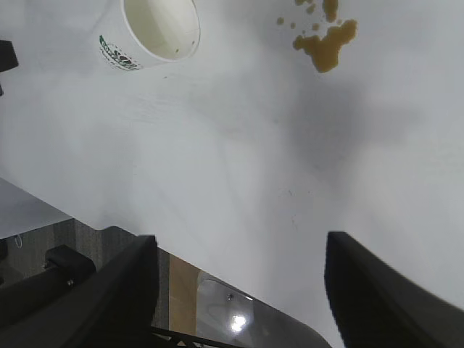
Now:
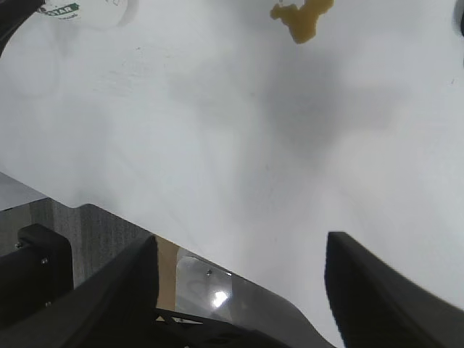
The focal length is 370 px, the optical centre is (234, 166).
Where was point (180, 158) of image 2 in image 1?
[203, 182]
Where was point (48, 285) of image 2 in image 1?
hidden
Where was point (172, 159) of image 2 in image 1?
[196, 183]
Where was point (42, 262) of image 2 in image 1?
[68, 283]
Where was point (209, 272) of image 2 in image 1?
[230, 297]
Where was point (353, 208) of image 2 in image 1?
[378, 234]
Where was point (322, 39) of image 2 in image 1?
[344, 68]
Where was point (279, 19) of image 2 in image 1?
[302, 49]
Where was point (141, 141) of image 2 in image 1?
[165, 165]
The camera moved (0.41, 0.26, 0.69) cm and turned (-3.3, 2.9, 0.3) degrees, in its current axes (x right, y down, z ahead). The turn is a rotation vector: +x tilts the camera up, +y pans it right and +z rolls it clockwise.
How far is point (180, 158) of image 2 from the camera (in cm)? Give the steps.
In image 1: (203, 182)
Lens distortion: small
With the camera's turn undone = (203, 182) rotated by (3.3, -2.9, -0.3) degrees = (184, 161)
Parallax in x = 184 - 180 = 4 px, too small to triangulate
Estimated depth ≈ 39.4 cm
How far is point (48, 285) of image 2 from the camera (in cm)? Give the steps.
In image 1: hidden, so can't triangulate
Estimated depth ≈ 50.0 cm
